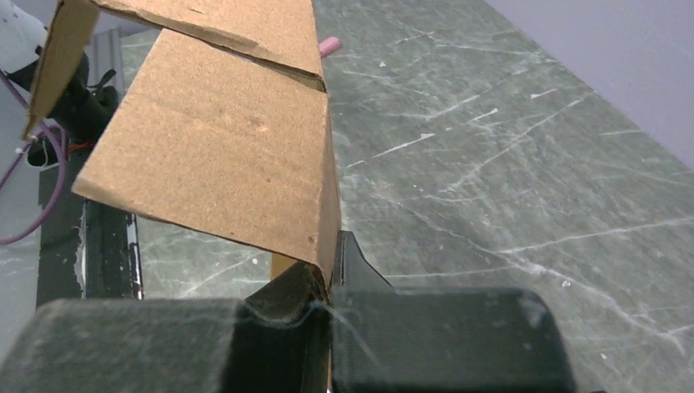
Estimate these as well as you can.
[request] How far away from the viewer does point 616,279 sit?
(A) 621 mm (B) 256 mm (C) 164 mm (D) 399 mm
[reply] D
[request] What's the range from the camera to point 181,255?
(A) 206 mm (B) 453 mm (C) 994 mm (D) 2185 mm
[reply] B
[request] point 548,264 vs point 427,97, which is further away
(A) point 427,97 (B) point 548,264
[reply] A
